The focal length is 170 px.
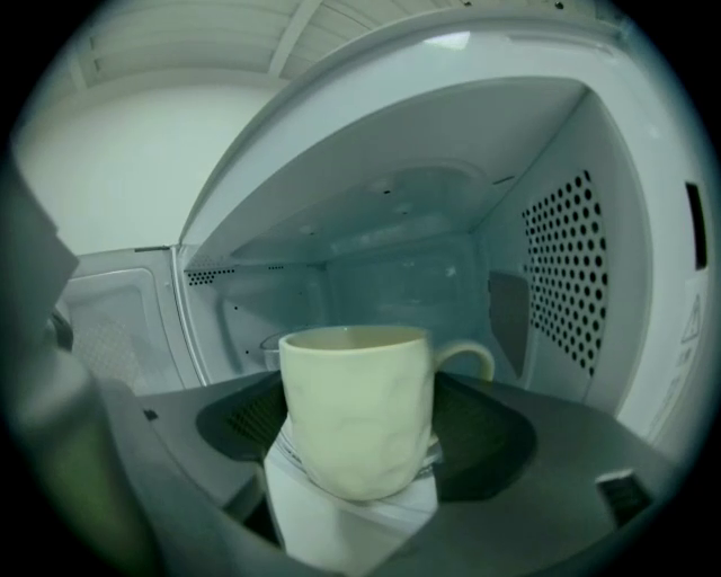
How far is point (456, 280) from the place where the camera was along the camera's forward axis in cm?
25.3

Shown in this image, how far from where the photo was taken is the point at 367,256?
332 mm

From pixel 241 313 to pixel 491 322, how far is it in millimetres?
315

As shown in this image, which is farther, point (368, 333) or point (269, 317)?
point (269, 317)

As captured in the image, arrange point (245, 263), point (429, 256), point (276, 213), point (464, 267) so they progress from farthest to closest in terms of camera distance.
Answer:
point (429, 256) > point (464, 267) > point (245, 263) > point (276, 213)

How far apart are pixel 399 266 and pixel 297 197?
256mm

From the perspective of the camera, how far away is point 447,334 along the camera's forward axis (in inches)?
10.59

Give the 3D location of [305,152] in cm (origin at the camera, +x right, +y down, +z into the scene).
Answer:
(-1.6, -4.0, 4.2)

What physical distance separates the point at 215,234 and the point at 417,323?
30.5 centimetres

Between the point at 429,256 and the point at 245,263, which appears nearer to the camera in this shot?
the point at 245,263

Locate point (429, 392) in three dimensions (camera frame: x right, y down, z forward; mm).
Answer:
(31, 47, 65)

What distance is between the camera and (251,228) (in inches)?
3.52

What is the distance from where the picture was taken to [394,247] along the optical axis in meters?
0.30

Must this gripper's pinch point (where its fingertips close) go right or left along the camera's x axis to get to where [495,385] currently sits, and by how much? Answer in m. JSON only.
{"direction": "right", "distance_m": 0.063}

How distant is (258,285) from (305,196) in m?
0.22

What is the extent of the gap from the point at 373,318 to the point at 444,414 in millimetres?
283

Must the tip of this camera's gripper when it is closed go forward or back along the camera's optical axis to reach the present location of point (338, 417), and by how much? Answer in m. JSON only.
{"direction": "back", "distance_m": 0.055}

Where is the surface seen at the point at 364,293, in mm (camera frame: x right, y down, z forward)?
(11, 15, 348)

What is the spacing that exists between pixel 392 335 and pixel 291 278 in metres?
0.26

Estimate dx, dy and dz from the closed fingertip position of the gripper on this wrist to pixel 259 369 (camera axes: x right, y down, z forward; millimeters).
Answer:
(-137, 68, 105)

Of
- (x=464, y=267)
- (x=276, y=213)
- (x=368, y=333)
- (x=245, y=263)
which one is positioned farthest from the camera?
(x=464, y=267)

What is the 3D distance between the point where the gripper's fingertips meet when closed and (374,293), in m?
0.24

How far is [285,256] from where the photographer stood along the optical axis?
0.26 metres

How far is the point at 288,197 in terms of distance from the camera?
2.60 inches

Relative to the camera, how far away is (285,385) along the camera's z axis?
0.222 feet

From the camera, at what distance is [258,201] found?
6.2cm

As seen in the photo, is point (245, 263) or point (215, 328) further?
point (245, 263)
